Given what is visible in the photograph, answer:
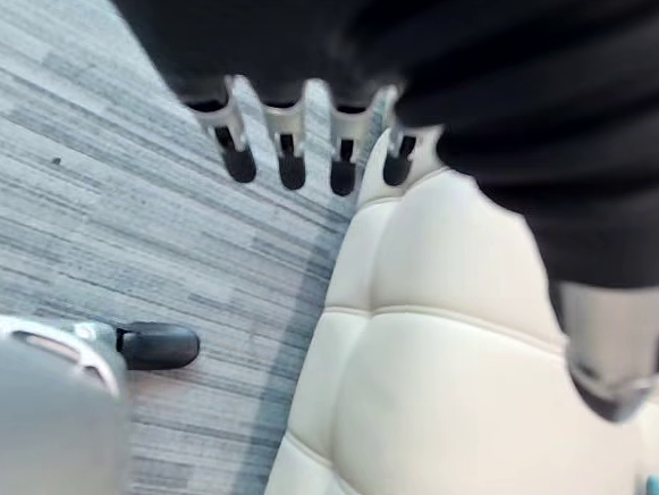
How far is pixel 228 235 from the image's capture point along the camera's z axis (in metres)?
0.594

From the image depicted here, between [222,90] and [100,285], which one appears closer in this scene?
[222,90]

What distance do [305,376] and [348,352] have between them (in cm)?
12.0

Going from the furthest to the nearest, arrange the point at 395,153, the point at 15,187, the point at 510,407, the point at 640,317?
the point at 15,187 > the point at 510,407 > the point at 395,153 > the point at 640,317

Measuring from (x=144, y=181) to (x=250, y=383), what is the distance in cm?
36.3

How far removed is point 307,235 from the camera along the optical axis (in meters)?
0.653

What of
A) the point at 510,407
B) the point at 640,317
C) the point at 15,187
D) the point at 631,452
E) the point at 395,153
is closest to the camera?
the point at 640,317

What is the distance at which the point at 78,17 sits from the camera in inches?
22.01

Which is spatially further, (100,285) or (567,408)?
(100,285)

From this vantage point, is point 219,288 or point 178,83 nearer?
point 178,83

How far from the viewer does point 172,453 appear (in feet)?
1.649

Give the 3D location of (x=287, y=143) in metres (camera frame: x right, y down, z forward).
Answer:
(-0.018, -0.045, 0.153)

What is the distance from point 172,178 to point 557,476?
0.618 metres

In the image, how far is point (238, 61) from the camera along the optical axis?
0.251ft

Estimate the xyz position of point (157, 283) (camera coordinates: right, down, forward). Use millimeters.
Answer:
(-264, 55, 536)

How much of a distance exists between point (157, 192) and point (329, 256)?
311mm

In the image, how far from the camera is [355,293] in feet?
1.534

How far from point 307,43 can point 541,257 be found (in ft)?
0.256

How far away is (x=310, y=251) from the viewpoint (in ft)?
2.130

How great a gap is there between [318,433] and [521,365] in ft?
0.795

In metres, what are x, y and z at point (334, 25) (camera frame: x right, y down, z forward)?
(0.001, -0.039, 0.062)

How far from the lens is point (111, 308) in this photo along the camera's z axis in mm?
507

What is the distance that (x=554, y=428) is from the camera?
11.65 inches
